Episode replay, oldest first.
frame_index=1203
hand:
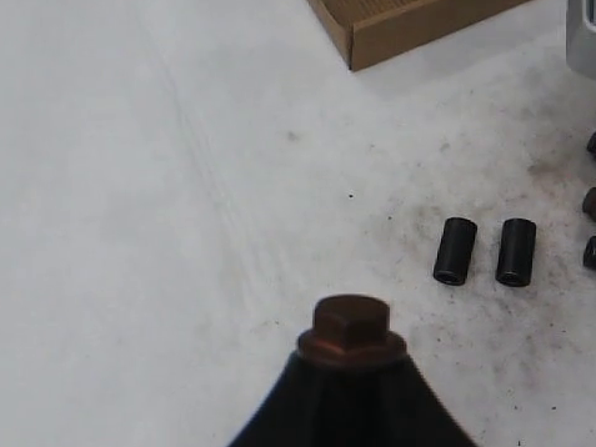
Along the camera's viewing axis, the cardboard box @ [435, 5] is 0.373 m out.
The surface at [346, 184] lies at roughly 0.364 m from the camera.
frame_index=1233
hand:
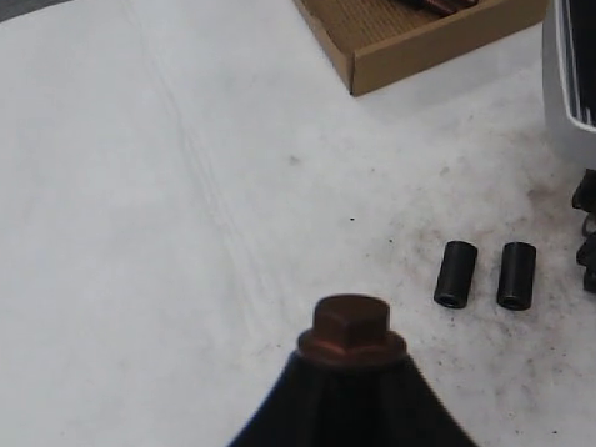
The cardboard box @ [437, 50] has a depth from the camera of 0.399 m.
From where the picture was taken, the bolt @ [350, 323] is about 0.105 m away.
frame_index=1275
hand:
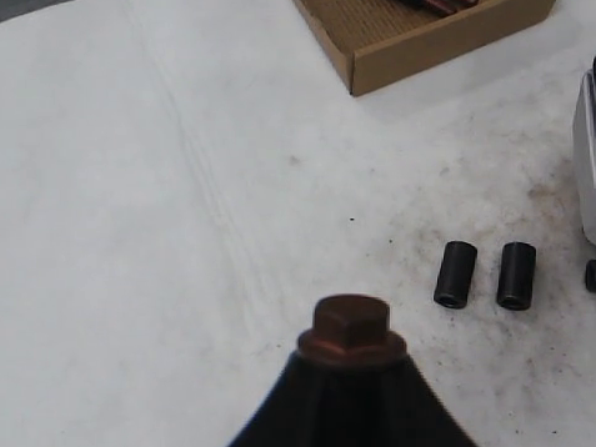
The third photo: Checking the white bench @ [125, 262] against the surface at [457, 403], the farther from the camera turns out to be the white bench @ [125, 262].
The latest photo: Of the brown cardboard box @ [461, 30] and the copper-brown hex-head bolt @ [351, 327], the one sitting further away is the brown cardboard box.
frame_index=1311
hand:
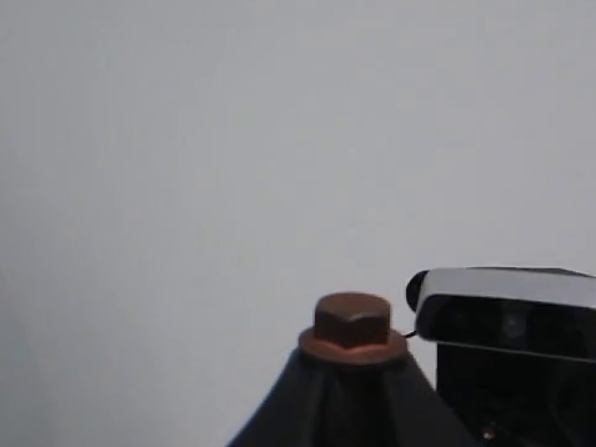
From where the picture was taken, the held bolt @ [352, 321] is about 0.109 m away.
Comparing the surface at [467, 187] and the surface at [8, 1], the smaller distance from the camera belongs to the surface at [467, 187].
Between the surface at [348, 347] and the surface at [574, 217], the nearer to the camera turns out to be the surface at [348, 347].
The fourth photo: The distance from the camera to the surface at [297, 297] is 0.687 m.
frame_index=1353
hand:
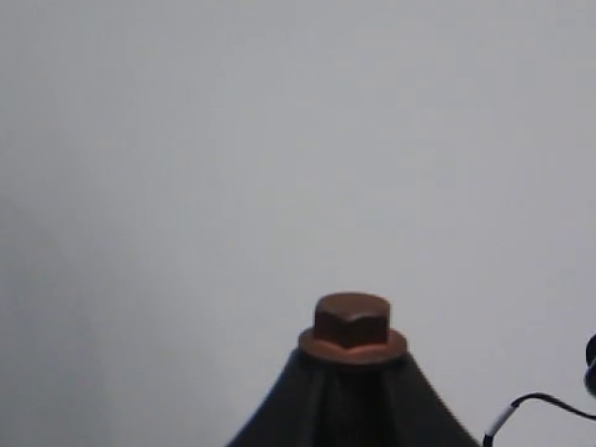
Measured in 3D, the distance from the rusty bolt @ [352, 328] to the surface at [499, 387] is 0.602 m.
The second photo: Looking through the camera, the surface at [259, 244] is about 0.362 m away.
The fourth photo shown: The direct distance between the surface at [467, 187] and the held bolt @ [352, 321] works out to 0.543 m.
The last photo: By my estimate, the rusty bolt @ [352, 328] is 0.109 m from the camera.
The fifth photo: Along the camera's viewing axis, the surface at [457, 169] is 0.636 m out.
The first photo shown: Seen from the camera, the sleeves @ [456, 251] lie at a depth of 0.324 m.
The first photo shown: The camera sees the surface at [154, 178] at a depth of 0.376 m.
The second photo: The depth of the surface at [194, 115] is 0.408 m.
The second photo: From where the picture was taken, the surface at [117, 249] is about 0.368 m away.
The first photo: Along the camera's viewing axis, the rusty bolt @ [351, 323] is 0.105 m out.
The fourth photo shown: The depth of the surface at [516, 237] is 0.608 m.
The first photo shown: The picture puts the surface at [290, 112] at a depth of 0.389 m.
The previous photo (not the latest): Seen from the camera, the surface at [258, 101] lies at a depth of 0.676 m.
